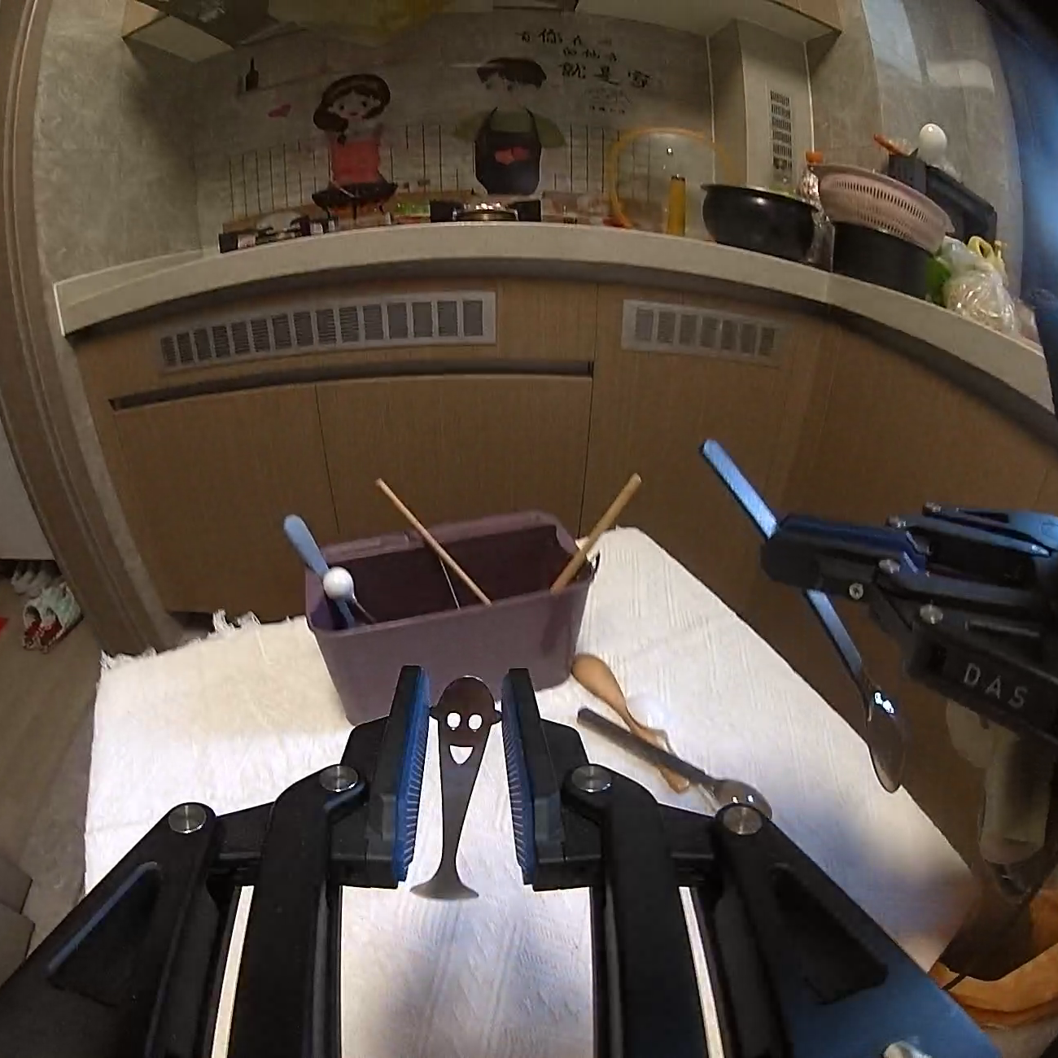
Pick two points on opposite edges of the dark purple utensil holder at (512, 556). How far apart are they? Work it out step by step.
Real size: about 17.6 cm
Edge pixels: (316, 639), (588, 588)
Apparent size = sqrt((588 - 316)^2 + (639 - 588)^2) = 277 px
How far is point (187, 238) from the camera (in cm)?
99.0
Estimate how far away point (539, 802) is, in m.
0.076
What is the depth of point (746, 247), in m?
0.656
